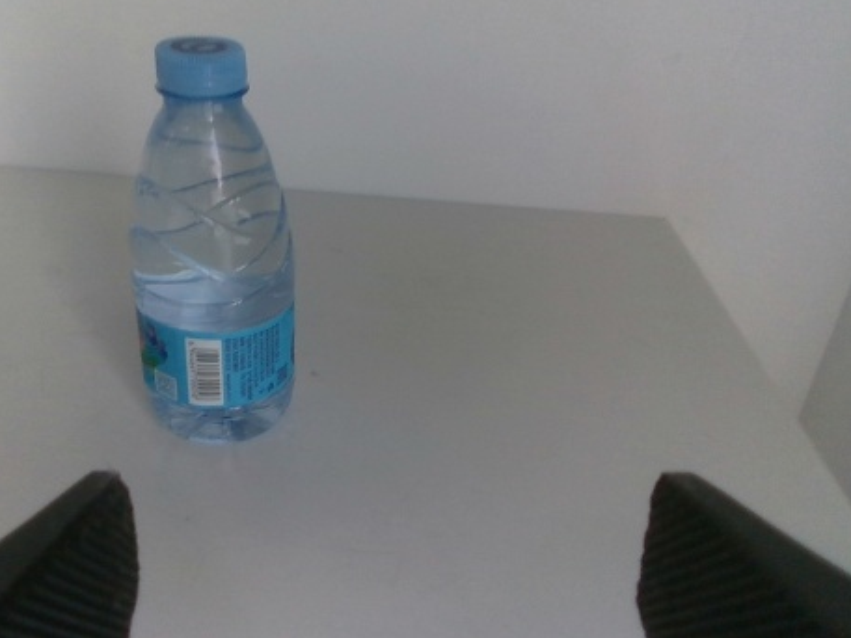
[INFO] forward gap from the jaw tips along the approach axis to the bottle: 210 mm.
